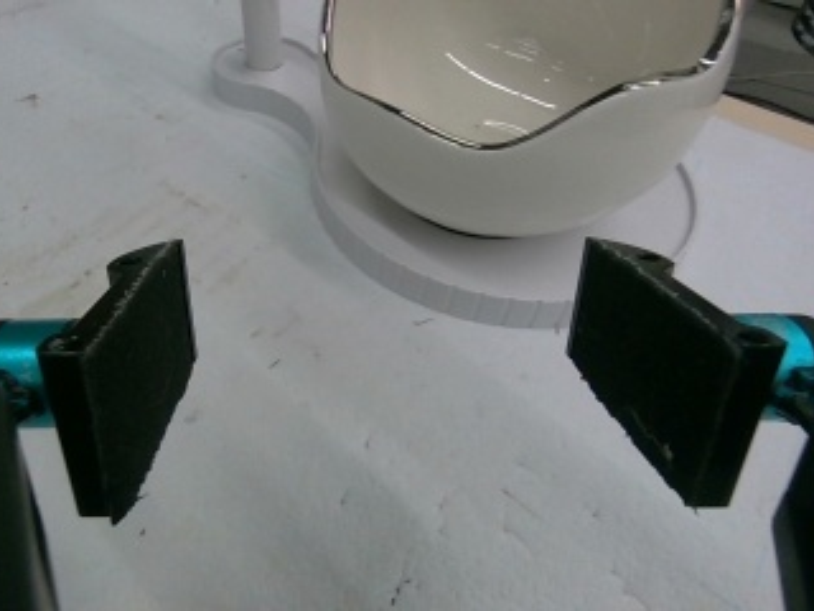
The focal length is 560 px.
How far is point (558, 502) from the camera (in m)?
0.161
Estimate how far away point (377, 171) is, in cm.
19.0
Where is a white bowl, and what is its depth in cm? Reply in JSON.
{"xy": [520, 108], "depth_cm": 23.6}
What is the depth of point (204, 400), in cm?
18.0
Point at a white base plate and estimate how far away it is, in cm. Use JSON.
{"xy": [494, 281], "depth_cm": 20.2}
